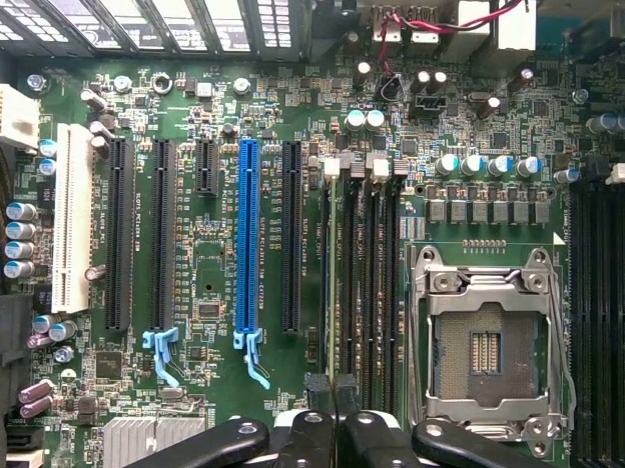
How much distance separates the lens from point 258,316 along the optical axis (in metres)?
0.192

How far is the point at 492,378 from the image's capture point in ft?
0.626

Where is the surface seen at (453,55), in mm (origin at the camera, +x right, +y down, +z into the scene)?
(68, -87, 192)

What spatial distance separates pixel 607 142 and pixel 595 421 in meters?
0.141

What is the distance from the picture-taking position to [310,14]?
0.164 metres

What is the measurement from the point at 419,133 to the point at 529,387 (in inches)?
5.40

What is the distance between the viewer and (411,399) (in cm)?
18.9

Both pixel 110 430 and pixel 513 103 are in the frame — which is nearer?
pixel 110 430

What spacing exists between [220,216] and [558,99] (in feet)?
0.596

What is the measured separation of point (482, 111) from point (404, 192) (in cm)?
5.5

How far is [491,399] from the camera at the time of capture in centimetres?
19.0

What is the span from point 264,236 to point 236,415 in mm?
88

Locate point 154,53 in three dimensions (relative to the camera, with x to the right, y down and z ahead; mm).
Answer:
(-77, -88, 192)

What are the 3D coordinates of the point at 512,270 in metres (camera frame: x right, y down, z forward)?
(0.099, 0.018, 0.194)

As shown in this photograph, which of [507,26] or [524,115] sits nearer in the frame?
[507,26]

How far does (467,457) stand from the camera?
8.1cm

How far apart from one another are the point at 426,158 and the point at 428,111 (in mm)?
23

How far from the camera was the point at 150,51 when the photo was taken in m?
0.191

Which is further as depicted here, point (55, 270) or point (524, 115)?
point (524, 115)

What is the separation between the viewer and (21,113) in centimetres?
18.0

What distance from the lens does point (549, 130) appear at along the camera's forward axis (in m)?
0.200
